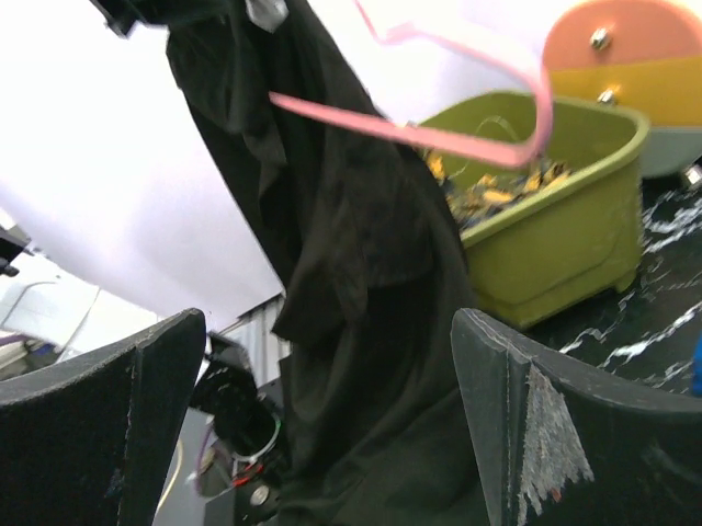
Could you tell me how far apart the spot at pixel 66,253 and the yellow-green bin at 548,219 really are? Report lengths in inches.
About 28.2 inches
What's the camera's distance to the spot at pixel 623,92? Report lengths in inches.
About 20.3 inches
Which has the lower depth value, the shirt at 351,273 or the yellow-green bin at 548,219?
The shirt
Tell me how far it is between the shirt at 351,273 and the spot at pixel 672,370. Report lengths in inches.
About 12.5 inches
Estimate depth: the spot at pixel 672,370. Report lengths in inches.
About 14.6 inches
